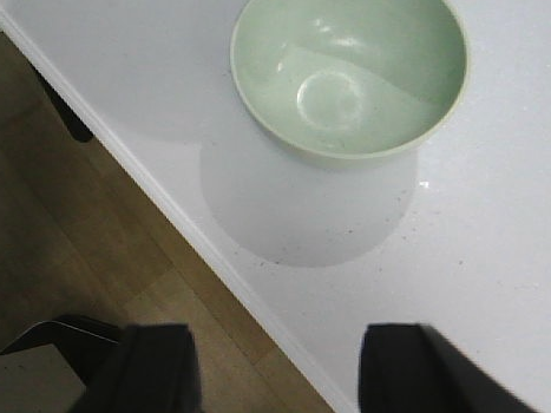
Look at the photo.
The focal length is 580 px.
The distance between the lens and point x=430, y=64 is 34.8 cm.
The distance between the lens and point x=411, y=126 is 34.1 cm.
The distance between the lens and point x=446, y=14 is 33.2 cm.
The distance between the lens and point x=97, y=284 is 118.5 cm.
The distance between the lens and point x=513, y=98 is 38.9 cm.
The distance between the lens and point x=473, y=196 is 36.3 cm.
